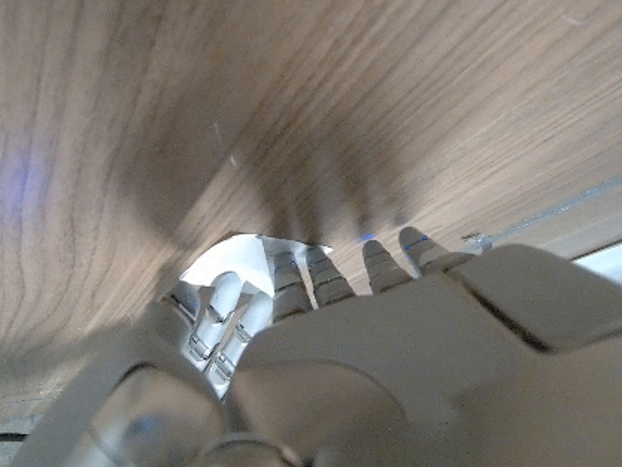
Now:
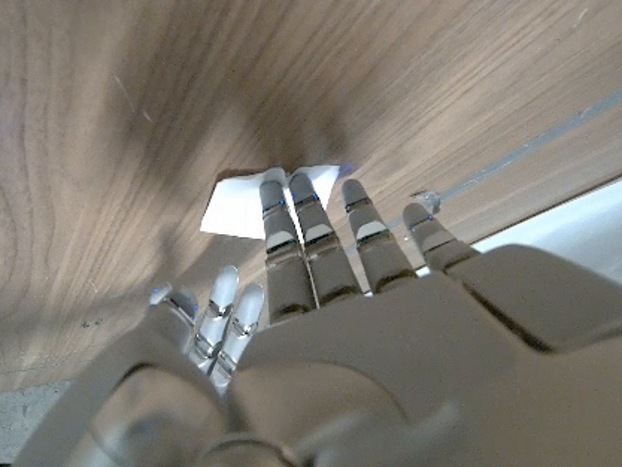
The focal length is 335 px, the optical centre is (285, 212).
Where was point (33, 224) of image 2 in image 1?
[92, 261]
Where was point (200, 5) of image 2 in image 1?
[315, 57]
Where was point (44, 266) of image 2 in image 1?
[90, 300]
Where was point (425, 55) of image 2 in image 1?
[518, 106]
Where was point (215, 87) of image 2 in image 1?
[306, 134]
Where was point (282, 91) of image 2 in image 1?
[369, 138]
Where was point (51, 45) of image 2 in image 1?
[161, 93]
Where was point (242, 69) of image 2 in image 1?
[337, 117]
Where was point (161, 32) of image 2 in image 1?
[270, 82]
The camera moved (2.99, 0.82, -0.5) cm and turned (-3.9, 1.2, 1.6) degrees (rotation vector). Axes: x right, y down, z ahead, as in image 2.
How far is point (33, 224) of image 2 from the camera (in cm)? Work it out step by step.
Match in image 1: (92, 261)
Lens distortion: small
Without the rotation = (92, 261) rotated by (3.9, -1.2, -1.6) degrees = (85, 244)
Parallax in x = 85 - 33 = 52 px
Pixels from centre = 85 - 285 = -200 px
Depth = (focal length · move right - pixels from centre · move ahead) / parallax = (335 · 2.99 - (-200) · (-0.5)) / 52 = (1001.65 - 100) / 52 = 901.65 / 52 = 17.3 cm
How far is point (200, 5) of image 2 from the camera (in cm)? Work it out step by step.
Match in image 1: (315, 57)
Lens distortion: small, but non-square pixels can throw off triangulation
Depth ≈ 9.7 cm
